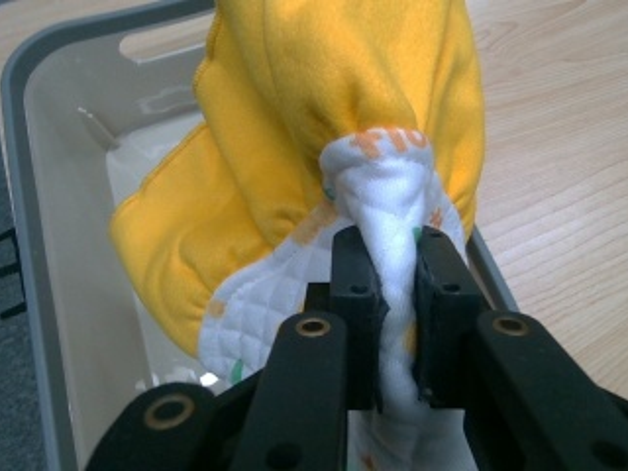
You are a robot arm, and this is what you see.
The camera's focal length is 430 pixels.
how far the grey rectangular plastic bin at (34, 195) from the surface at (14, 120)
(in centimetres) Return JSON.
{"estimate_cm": 4.3}

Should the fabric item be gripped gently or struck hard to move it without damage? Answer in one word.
Gently

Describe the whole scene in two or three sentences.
A black robotic gripper is pinching a piece of soft fabric that is yellow on one side and white with a colourful print on the other. Beneath it is a pale plastic container with a grey rim, resting on a light wood-grain surface. A bit of dark grey flooring shows at the left edge.

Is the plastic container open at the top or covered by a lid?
Open at the top

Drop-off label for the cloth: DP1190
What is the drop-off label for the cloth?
The drop-off label for the cloth is DP1190.

